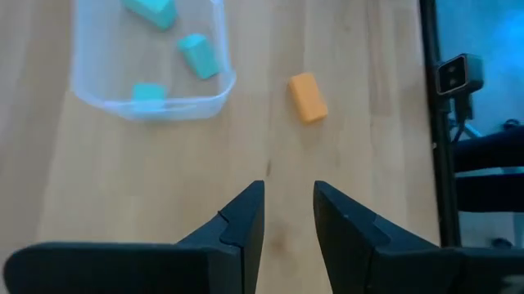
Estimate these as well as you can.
- the orange block at pixel column 308, row 98 how wide
In cm, please. Leave out the unit.
= 3.3
- Compute the depth of the white plastic tub at pixel column 128, row 55 in camera coordinates. In cm, please. Leave out the unit.
= 32.1
- Looking at this picture, how long is the orange block at pixel column 308, row 98, in cm? Leave out the unit.
= 6.5
- Judging from the image, how far is the orange block at pixel column 308, row 98 from the white plastic tub at pixel column 128, row 55, in cm? Leave out the unit.
= 22.8
- From this vantage point, how far off is the orange block at pixel column 308, row 98, in cm? Leave out the unit.
= 34.0
